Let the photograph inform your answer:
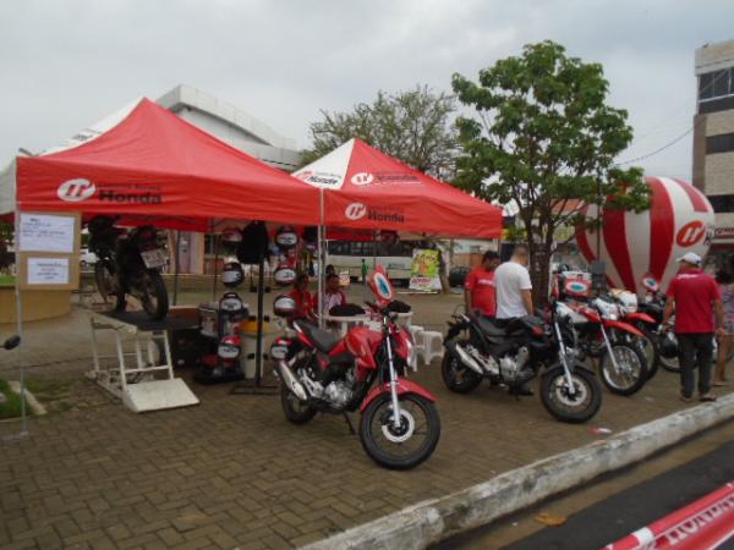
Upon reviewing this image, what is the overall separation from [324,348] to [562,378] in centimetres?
249

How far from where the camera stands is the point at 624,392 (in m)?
6.94

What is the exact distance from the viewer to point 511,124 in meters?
10.0

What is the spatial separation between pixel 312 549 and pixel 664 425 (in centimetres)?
401

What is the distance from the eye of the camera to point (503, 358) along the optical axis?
634 centimetres

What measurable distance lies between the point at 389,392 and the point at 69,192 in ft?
9.90

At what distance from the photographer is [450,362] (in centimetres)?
715

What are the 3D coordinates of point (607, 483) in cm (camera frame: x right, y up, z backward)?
(188, -163, -457)

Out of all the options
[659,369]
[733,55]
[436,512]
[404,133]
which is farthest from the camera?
[733,55]

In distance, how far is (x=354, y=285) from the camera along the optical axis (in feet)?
95.3

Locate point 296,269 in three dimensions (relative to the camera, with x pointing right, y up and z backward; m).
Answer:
(-1.00, 0.08, -8.32)

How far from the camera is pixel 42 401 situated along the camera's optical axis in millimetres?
6051

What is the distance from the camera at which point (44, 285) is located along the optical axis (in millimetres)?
4770

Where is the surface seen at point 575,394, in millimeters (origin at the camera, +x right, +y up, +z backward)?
(2079, -1189, -5824)

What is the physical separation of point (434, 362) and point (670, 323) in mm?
3604

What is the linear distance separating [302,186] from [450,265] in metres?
26.0

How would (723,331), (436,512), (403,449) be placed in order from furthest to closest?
(723,331) > (403,449) > (436,512)

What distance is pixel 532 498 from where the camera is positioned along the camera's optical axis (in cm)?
412

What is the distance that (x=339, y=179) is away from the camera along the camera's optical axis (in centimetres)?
680

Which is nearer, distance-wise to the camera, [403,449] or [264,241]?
[403,449]

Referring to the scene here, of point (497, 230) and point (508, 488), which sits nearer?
point (508, 488)

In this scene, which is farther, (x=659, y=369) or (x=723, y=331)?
(x=659, y=369)

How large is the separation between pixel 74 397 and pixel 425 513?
4.43 meters
